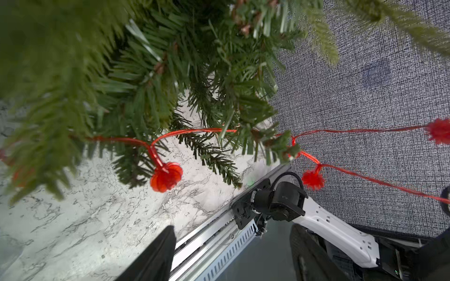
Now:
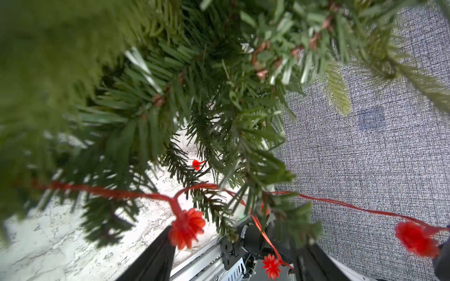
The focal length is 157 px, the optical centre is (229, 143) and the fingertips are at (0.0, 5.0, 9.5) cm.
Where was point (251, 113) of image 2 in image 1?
[240, 67]
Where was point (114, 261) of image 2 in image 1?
[142, 225]
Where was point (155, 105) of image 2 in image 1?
[157, 72]
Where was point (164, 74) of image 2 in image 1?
[161, 43]
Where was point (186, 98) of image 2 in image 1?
[183, 63]
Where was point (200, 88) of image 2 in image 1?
[194, 54]
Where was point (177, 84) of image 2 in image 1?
[173, 51]
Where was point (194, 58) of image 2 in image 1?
[184, 25]
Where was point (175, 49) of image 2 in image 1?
[166, 18]
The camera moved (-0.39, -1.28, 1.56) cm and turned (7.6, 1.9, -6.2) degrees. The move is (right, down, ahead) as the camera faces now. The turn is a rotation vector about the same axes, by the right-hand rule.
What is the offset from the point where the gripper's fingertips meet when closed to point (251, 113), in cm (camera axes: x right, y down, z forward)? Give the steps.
Same point in image 1: (240, 67)
Lens distortion: small, but non-square pixels can throw off triangulation
Depth by eye ~ 7.7 cm
Right of the camera ~ 1.1 cm
Down from the camera ~ -1.3 cm
From the fingertips = (right, down, depth) - fingertips = (1.1, -1.3, 7.7) - (0.0, 5.0, 9.5) = (1.1, -6.3, -1.8) cm
Would the fingertips close on that exact spot? no
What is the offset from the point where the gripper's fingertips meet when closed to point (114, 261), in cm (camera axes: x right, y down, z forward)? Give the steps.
Same point in image 1: (142, 225)
Lens distortion: small, but non-square pixels can throw off triangulation
Depth by eye ~ 23.1 cm
Right of the camera ~ -17.1 cm
Down from the camera ~ 16.3 cm
From the fingertips = (right, down, depth) - fingertips = (-17.1, 16.3, 23.1) - (0.0, 5.0, 9.5) = (-17.1, 11.3, 13.6) cm
Would the fingertips close on that exact spot? no
